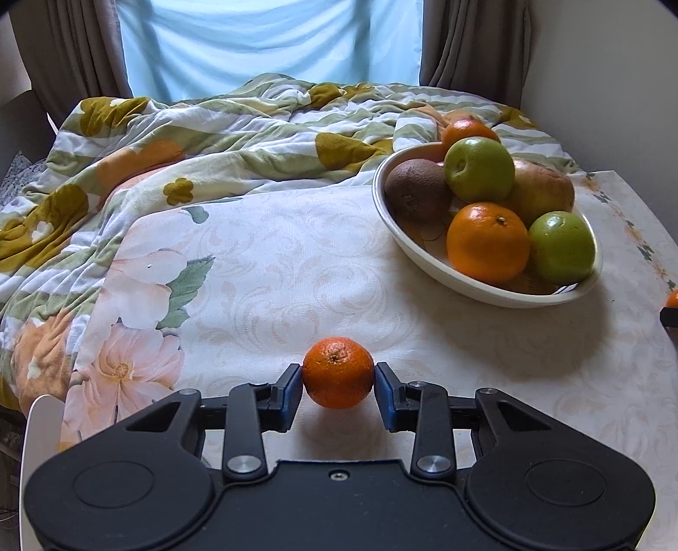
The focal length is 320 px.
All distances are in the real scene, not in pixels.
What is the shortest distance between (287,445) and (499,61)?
153.8 centimetres

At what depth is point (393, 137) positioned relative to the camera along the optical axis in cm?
67.7

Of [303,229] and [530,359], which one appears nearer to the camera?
[530,359]

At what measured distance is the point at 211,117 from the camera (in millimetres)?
715

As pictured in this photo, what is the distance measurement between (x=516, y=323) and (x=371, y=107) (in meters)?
0.87

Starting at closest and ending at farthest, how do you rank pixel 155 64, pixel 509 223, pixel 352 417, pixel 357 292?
pixel 352 417 < pixel 509 223 < pixel 357 292 < pixel 155 64

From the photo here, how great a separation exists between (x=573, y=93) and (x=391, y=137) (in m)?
0.77

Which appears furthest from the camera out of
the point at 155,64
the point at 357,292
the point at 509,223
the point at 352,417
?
the point at 155,64

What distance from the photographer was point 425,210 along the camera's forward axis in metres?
0.23

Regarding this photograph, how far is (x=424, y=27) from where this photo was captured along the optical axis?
1008 millimetres

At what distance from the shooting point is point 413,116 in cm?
73.5

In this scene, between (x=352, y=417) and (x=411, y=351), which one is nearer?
(x=352, y=417)

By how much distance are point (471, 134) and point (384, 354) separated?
199 millimetres

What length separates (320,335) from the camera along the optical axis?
0.19 meters

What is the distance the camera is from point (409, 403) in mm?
101

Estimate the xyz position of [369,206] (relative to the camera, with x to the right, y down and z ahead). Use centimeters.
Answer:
(2.6, -6.0, 27.4)

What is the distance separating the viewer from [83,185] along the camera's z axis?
0.60m

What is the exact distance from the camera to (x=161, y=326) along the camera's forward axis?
0.20m

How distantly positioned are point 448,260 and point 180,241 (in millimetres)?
217

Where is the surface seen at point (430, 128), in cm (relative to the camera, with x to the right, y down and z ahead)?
(21.8, -35.8, 69.9)

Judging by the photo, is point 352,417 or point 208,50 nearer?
point 352,417

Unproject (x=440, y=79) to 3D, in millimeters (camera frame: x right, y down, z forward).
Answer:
(430, -849, 1147)

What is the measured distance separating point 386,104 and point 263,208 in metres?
0.77
